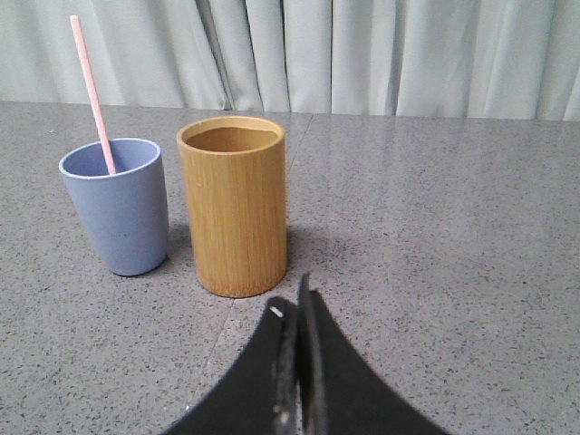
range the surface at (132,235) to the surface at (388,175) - 32.3 centimeters
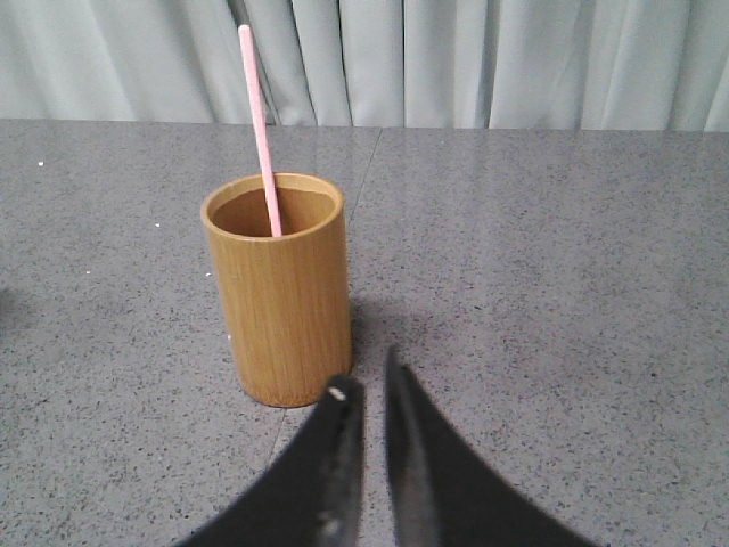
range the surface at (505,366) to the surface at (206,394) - 20.4 centimeters
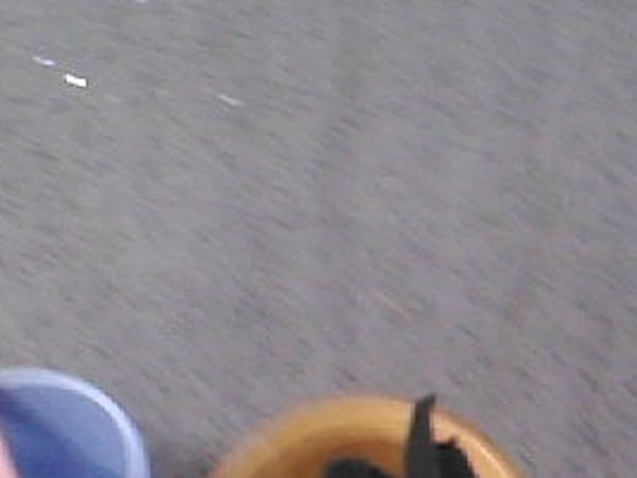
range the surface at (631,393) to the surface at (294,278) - 13.9 centimeters
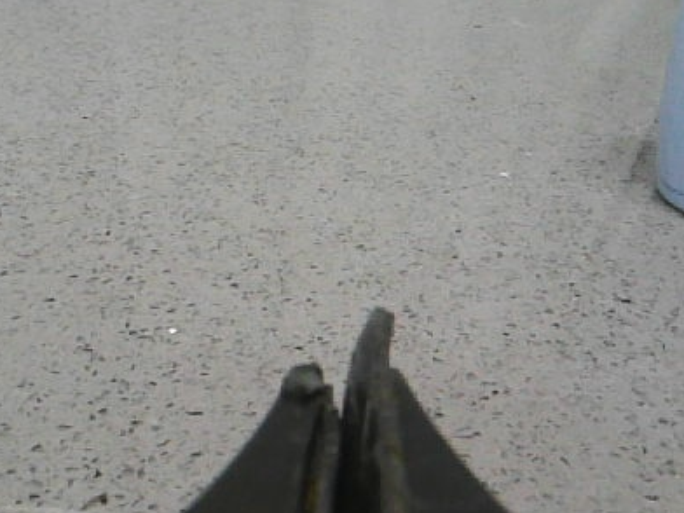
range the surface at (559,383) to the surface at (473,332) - 3.1 centimeters
